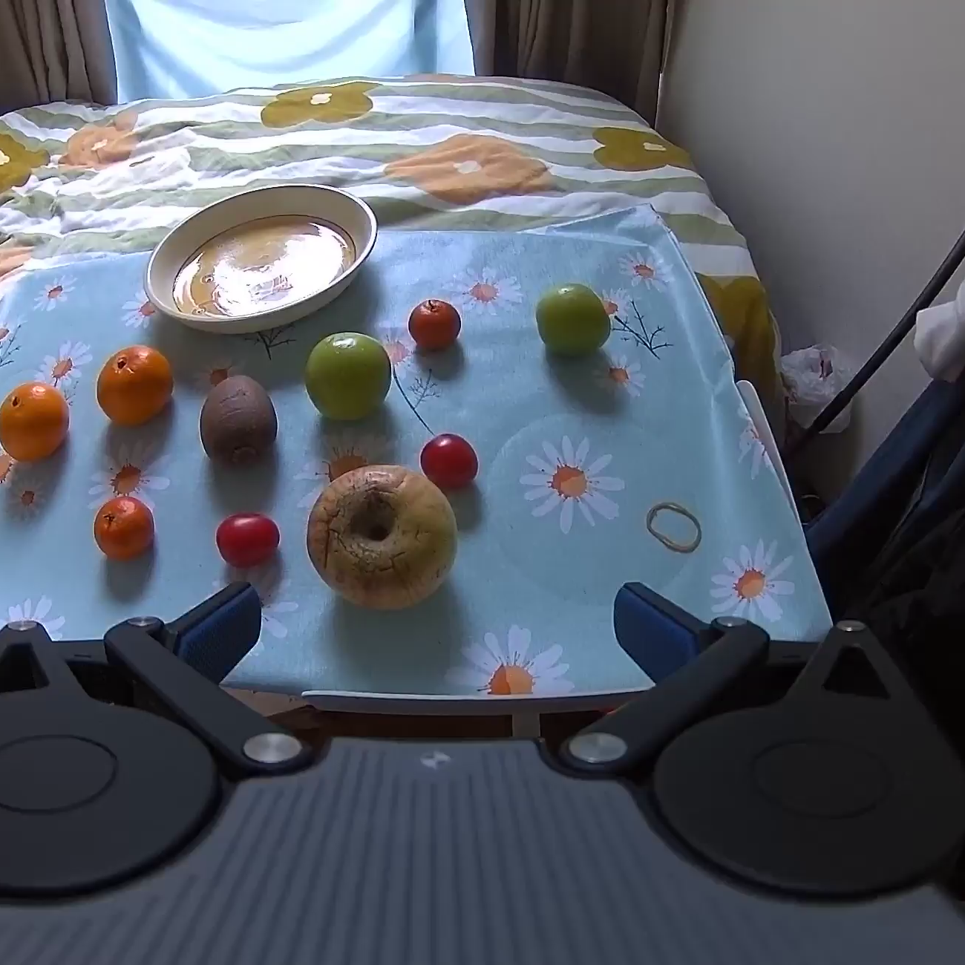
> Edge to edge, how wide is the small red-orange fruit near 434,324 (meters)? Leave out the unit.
0.037
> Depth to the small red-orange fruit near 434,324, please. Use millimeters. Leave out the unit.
374
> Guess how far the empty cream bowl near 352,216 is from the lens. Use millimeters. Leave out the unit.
452
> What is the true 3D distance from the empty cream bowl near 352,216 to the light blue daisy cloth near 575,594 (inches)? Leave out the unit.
14.2
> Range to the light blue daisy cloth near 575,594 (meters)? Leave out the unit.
0.290
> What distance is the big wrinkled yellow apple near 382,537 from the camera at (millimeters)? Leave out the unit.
257
